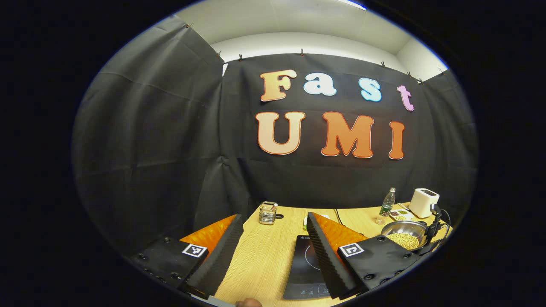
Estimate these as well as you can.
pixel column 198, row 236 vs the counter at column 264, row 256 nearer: pixel column 198, row 236
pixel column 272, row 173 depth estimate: 32.4 inches
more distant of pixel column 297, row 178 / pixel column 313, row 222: pixel column 297, row 178
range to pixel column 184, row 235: 18.3 inches
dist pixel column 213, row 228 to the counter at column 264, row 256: 15.1 inches
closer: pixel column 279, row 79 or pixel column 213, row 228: pixel column 213, row 228
